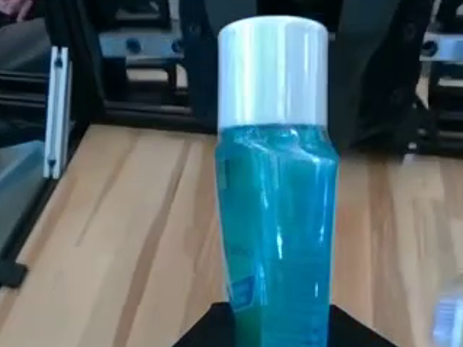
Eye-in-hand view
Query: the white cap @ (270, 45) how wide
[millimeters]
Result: 22 millimeters
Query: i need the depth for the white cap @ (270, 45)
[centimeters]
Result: 9.1 centimeters
